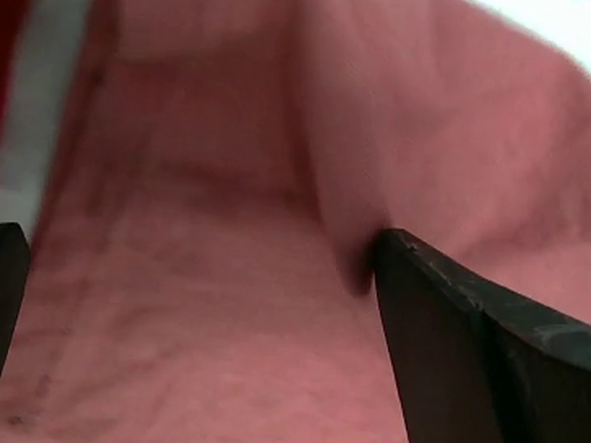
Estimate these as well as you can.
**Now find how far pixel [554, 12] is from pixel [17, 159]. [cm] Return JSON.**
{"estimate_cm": 13.2}

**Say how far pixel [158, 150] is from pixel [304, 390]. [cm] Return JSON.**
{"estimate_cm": 8.3}

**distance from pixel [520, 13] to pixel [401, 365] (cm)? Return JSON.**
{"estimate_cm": 8.1}

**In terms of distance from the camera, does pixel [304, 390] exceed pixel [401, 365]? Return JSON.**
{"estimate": true}

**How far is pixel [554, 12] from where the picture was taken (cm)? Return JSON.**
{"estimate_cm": 14.5}

